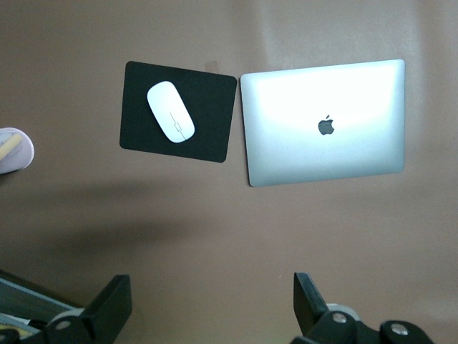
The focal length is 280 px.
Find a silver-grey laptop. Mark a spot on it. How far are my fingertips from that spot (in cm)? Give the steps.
Where the fingertips would meet: pixel (213, 280), depth ≈ 16.4 cm
Silver-grey laptop: pixel (320, 123), depth ≈ 52.0 cm
Forward = object depth − fingertip depth = 52.0 − 16.4 = 35.6 cm
Right of the fingertips ≈ 17.7 cm
Down from the fingertips ≈ -15.9 cm
Total distance = √(forward² + right² + down²) = √(35.6² + 17.7² + (-15.9)²) = 42.8 cm
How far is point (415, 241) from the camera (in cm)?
56.9
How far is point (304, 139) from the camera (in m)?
0.525
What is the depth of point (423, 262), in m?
0.578
